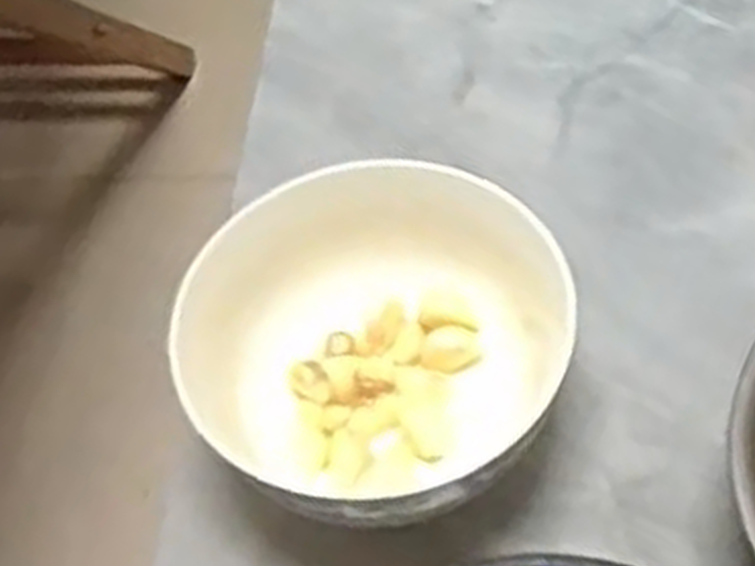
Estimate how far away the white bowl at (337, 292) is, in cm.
48.1
